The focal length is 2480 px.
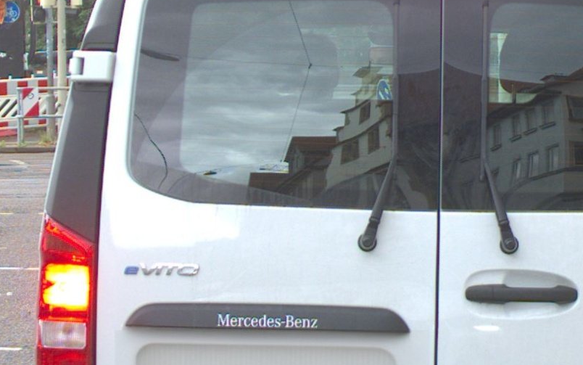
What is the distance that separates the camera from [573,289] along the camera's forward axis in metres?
5.18

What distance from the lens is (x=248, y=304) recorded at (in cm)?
514

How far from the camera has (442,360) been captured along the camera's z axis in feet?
16.9

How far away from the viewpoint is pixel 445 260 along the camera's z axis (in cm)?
515

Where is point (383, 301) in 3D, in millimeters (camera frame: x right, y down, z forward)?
(192, 245, 5170)

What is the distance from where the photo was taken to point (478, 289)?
516cm

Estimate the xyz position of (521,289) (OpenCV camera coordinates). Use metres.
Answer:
(0.48, 0.22, 5.16)

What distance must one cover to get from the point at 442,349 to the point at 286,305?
1.11 ft

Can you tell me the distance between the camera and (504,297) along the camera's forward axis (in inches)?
203

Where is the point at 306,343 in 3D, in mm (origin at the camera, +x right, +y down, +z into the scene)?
(32, 332, 5157)

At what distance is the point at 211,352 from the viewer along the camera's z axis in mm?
5153

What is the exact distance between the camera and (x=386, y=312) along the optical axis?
5.14 m

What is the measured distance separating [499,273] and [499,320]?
0.10 meters

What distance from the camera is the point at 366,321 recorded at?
5141 millimetres
